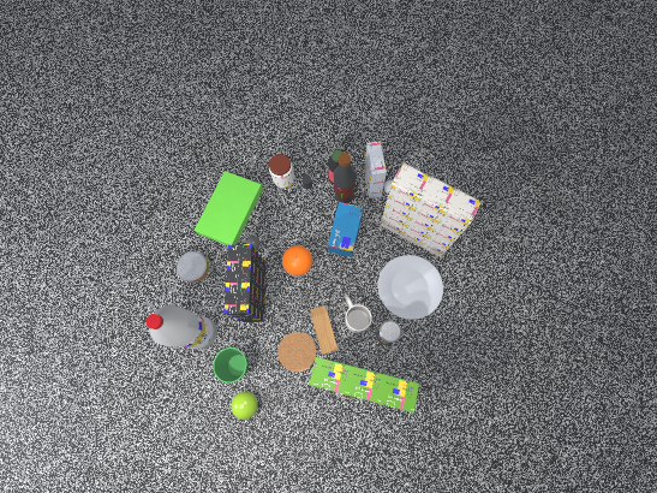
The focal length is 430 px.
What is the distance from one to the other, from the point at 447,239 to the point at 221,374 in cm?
65.6

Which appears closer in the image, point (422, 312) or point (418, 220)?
point (418, 220)

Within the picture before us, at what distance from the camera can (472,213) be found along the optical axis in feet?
3.018

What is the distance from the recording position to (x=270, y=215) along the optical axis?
1251 mm

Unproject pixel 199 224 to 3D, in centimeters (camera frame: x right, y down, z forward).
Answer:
(-36.8, -6.4, 121.1)

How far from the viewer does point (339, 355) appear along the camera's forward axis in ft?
3.737

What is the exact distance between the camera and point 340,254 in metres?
1.205

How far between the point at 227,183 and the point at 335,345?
55.7 centimetres

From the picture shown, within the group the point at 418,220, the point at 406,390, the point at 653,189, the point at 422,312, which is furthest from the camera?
the point at 653,189

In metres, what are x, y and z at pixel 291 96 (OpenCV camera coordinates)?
(-0.120, -0.481, 1.358)

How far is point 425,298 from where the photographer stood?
1.167m

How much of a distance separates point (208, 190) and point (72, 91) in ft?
2.000

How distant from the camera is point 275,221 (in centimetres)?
124.5

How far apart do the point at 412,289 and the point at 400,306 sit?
0.058 m

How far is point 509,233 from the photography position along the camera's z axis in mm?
1213

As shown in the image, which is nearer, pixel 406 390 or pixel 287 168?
pixel 406 390

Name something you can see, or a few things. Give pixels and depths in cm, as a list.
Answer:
- bottle (181, 328): 92.7 cm
- jar (281, 171): 117.8 cm
- box (364, 384): 84.2 cm

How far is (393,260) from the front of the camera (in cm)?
118.8
